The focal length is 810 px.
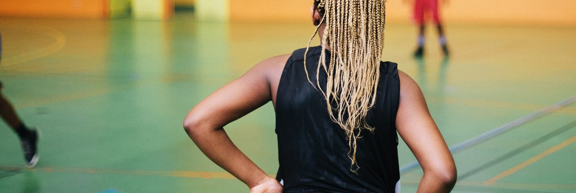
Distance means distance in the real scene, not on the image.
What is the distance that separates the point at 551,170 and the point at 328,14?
3248 mm

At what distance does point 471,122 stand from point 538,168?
5.04 ft

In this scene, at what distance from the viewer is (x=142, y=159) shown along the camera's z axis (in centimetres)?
537

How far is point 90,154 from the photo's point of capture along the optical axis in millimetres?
5550

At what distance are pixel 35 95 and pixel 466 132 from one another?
4.36 metres

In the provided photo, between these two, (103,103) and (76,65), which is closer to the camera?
(103,103)

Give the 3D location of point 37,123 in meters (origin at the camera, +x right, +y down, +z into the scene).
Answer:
(-2.01, 0.21, 6.69)

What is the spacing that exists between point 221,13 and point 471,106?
44.1 feet

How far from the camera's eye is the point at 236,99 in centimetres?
204

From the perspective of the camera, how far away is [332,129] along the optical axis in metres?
2.08

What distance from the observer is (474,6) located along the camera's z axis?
1742 centimetres

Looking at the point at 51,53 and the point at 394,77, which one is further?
the point at 51,53

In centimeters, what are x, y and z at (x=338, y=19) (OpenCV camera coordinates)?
(13, -20, 206)

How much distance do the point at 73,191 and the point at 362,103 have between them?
301 centimetres

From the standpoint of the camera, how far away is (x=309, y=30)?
16.3 metres

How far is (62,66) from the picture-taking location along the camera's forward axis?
34.0 feet

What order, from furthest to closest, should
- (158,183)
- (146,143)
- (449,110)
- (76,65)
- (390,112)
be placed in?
(76,65), (449,110), (146,143), (158,183), (390,112)

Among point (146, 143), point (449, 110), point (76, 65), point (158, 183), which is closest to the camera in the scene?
point (158, 183)

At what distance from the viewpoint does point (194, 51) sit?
12175 mm

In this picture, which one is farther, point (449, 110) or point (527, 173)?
point (449, 110)

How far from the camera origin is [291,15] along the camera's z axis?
19172mm

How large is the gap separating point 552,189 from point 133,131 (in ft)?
10.7

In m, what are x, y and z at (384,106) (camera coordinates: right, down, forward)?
(0.24, 0.03, 2.02)
